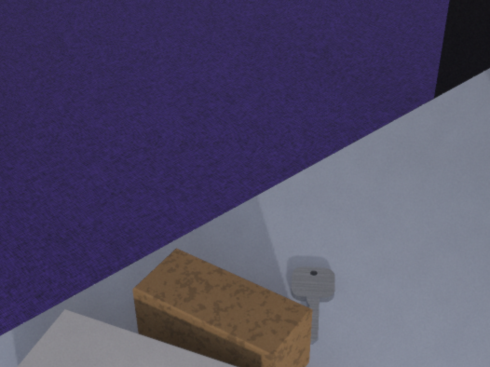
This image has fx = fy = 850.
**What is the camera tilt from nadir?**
52°

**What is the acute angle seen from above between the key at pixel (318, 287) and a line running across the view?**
85°

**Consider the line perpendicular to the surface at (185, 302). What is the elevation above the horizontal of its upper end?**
90°

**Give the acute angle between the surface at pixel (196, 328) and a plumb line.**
0°

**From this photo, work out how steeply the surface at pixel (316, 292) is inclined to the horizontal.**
2°

